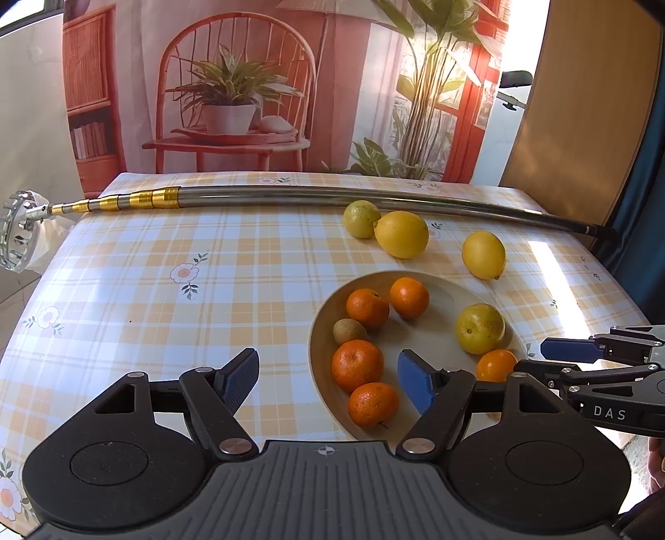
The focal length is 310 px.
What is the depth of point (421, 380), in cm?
11.1
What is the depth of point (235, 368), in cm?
11.2
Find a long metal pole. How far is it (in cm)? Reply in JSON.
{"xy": [206, 195], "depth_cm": 38.9}
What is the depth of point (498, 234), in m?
0.445
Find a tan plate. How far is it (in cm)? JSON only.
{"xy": [430, 334], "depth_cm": 27.5}
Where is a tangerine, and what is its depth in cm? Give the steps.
Position in the image: (356, 364)
Endpoints: (331, 374), (381, 353)
Size in the image = √((381 - 331)² + (374 - 353)²) = 54 px
Actual size ≈ 3.9 cm
Distance from the camera = focal length · actual size / size in the image = 310 · 3.9 / 54 = 22.4 cm
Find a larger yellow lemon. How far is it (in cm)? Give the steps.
Position in the image: (402, 233)
Endpoints: (384, 216), (421, 252)
Size in the image = √((421 - 384)² + (252 - 216)²) = 52 px
Actual size ≈ 5.9 cm
Distance from the camera = focal length · actual size / size in the image = 310 · 5.9 / 52 = 35.2 cm
